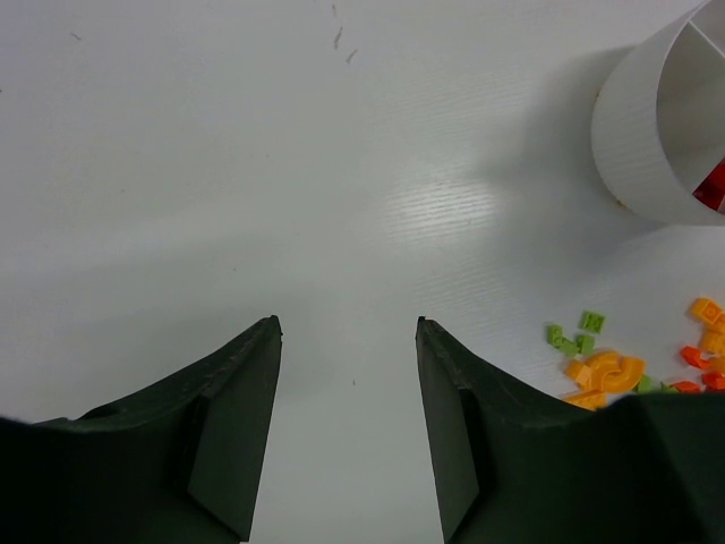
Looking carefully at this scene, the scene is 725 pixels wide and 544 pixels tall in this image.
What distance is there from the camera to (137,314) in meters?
0.355

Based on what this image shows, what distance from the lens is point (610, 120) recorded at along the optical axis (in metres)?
0.310

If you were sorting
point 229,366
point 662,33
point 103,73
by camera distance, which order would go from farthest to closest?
point 103,73
point 662,33
point 229,366

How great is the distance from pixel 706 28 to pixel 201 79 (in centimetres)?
34.8

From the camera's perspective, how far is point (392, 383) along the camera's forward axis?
1.213ft

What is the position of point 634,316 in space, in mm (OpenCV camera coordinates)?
(229, 38, 375)

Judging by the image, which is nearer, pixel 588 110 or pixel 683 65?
pixel 683 65

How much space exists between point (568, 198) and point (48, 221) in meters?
0.417

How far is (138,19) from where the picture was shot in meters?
0.335

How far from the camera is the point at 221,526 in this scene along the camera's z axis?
92 mm

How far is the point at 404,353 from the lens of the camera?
368 mm

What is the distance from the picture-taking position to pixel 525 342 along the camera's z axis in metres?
0.372

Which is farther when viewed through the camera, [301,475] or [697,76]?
[301,475]

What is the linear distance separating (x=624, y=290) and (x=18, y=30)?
521 mm

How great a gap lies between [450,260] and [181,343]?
0.229 m

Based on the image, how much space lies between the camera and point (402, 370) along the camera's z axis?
36.9 cm

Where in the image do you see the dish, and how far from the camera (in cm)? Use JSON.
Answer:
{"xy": [651, 125], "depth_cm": 27.0}

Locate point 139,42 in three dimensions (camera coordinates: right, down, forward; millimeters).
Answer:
(-174, -176, 337)
